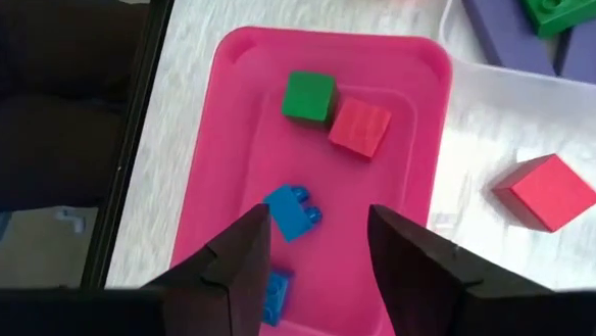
So how far is the red tray at (x=237, y=131) from the red square block at (x=358, y=128)?
About 8.3 cm.
So how far is the spot at pixel (x=212, y=206) from the green square block at (x=308, y=94)?
About 9.5 cm.
So how far is the spot at pixel (x=343, y=191) from the spot at pixel (x=295, y=89)?
About 7.7 cm.
So how far is the spot at pixel (x=54, y=146) from the spot at pixel (x=310, y=36)?
About 55.7 cm.
So how far is the spot at pixel (x=293, y=171) from the spot at pixel (x=161, y=242)?
About 12.3 cm.
Need depth of the red square block at (x=358, y=128) from the camera.
About 20.8 cm from the camera.
Camera distance of the green square block at (x=308, y=94)?
The camera is 21.3 cm from the green square block at (x=308, y=94).
